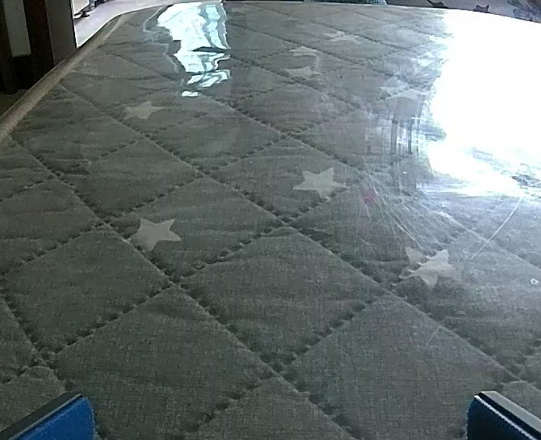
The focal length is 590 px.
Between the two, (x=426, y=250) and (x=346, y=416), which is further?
(x=426, y=250)

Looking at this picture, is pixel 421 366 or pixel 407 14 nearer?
pixel 421 366

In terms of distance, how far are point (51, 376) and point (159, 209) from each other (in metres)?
0.09

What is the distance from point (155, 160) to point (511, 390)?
7.37 inches

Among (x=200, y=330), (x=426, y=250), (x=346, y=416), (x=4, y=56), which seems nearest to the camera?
(x=346, y=416)

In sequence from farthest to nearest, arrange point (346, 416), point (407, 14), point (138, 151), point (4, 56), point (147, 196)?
point (4, 56)
point (407, 14)
point (138, 151)
point (147, 196)
point (346, 416)

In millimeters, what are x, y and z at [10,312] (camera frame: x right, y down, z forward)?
(-90, 31, 186)

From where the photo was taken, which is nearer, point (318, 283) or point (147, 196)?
point (318, 283)

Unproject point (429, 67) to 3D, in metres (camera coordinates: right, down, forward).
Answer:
(0.108, -0.105, 0.380)

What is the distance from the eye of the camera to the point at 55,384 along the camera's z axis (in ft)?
0.53

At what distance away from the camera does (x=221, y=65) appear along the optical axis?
0.38 meters

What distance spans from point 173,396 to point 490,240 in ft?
0.44

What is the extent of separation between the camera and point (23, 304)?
0.621ft

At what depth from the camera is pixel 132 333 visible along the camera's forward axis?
17.7cm

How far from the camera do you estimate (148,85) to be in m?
0.35

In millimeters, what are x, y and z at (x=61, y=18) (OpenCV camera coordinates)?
(-844, -824, 2163)

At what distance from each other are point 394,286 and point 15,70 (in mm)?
2289

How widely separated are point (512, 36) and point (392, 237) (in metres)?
0.34

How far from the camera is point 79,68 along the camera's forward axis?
0.39 metres

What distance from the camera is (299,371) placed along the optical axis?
0.17 meters

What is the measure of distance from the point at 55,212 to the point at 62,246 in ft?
0.09

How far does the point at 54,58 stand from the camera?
84.49 inches

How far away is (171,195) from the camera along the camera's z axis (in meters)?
0.24
